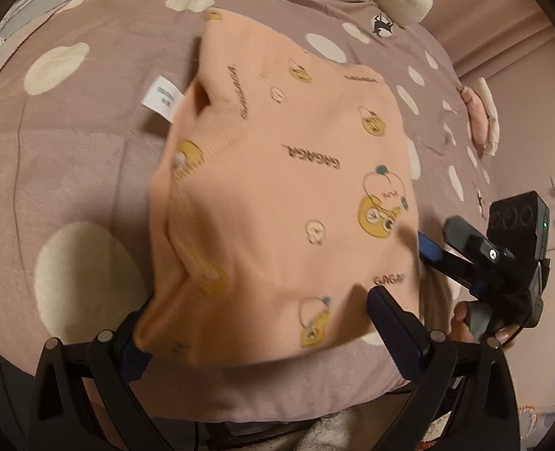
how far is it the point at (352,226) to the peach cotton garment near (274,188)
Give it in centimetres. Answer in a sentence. That's roughly 4.9cm.
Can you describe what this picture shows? A cloth printed with cartoon characters lies folded on a spotted fabric surface, with black gripper parts in the foreground and another black device at the right.
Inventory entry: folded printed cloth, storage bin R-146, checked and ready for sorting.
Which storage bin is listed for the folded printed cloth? Bin R-146
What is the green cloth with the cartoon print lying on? The cloth with the cartoon print is peach, not green, and it lies on a brownish spotted fabric.
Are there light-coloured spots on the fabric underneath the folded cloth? Yes, the fabric underneath has light-coloured spots.
